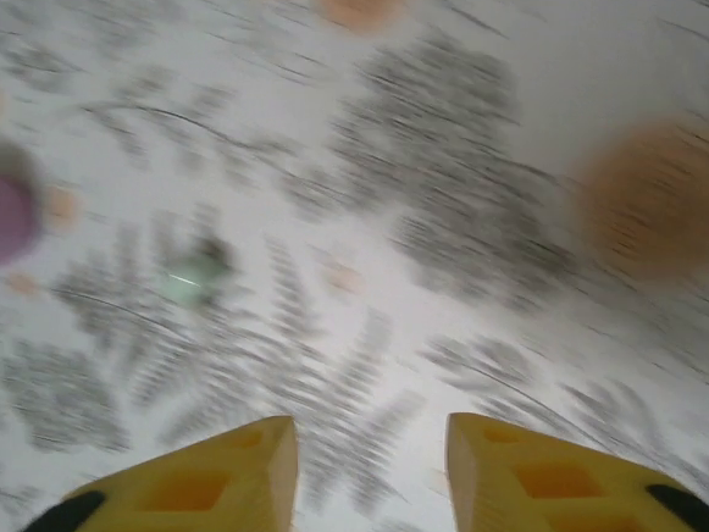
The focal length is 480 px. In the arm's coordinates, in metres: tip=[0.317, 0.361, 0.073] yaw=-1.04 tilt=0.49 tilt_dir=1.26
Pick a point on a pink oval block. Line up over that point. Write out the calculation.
Pink oval block: at (4, 206)
Where the gripper would land: (432, 355)
Gap right in the picture: about -0.166 m
Gap up in the picture: about 0.050 m
Picture right, in the arm's axes = (cos(yaw), sin(yaw)) = (cos(-1.04), sin(-1.04)) = (0.506, -0.862)
Picture up, in the arm's axes = (-sin(yaw), cos(yaw)) = (0.862, 0.506)
Move = gap right * picture right + gap up * picture up = -0.166 * (0.506, -0.862) + 0.050 * (0.862, 0.506) = (-0.041, 0.168) m
Target = tip + move = (0.317, 0.361) + (-0.041, 0.168) = (0.276, 0.529) m
Distance to move = sqrt((-0.041)^2 + 0.168^2) = 0.173 m
Lined up already (within 0.02 m)? 0.173 >= 0.02, so no
